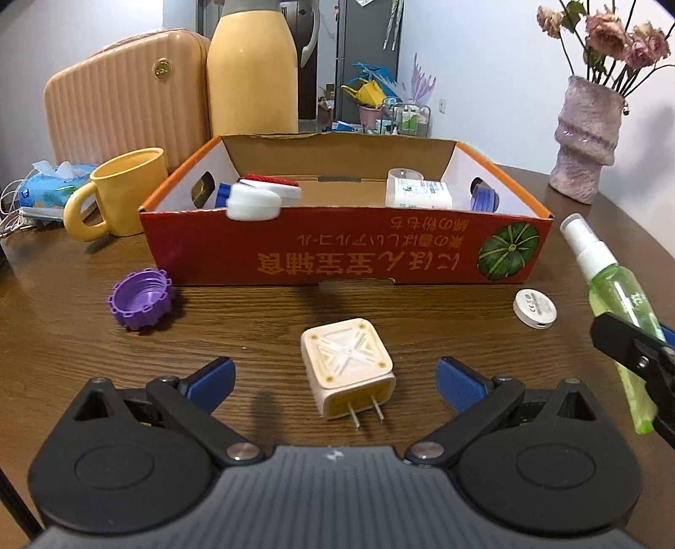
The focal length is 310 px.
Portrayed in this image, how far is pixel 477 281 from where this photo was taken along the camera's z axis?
0.830 ft

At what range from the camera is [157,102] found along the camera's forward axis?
349mm

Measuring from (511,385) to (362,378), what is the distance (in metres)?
0.076

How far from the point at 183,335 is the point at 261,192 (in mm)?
127

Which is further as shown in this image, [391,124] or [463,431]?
[391,124]

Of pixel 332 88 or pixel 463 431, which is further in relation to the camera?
pixel 332 88

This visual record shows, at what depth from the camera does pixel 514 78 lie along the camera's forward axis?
88.5 cm

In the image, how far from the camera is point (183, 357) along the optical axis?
0.617 ft

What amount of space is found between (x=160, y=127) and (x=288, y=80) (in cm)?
20.3

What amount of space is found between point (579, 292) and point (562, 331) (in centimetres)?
7.9

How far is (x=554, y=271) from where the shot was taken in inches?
11.06

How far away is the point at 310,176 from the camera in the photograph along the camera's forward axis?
1.359 ft

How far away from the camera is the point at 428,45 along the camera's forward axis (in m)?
1.625

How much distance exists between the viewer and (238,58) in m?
0.337

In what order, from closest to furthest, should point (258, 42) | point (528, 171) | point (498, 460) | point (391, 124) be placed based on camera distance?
point (498, 460)
point (258, 42)
point (528, 171)
point (391, 124)

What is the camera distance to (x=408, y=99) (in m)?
2.168

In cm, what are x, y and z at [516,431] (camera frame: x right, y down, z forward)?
(4.3, 3.5, 6.0)

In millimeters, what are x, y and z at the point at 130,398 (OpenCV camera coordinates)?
(-66, 37, 80)

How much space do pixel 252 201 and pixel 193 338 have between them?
11.8 cm

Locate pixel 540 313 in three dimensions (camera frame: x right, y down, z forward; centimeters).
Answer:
(16.6, 2.6, 21.7)

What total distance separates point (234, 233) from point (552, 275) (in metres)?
0.306

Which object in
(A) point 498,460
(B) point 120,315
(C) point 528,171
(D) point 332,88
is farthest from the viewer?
(D) point 332,88
